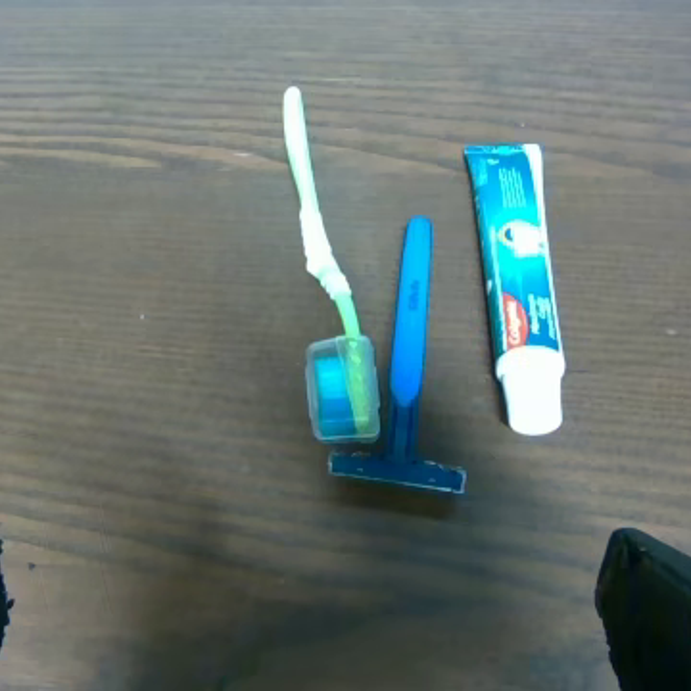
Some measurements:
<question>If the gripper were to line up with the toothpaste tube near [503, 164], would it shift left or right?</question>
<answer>Hmm, right.</answer>
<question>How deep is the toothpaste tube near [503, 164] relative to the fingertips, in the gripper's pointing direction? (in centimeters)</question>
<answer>Around 19 cm to go.</answer>
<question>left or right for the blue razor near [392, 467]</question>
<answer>Right!</answer>
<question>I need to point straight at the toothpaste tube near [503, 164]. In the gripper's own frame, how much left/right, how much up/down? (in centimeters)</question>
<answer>Move 9 cm right and 3 cm up.</answer>
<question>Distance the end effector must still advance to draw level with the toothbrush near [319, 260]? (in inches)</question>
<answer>Approx. 7 in.</answer>
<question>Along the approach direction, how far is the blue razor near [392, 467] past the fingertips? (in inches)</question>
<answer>3 in.</answer>
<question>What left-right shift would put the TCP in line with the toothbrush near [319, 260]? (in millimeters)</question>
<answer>13 mm right.</answer>
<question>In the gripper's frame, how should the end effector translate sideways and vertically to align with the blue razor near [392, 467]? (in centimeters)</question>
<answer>Shift 3 cm right and 5 cm down.</answer>
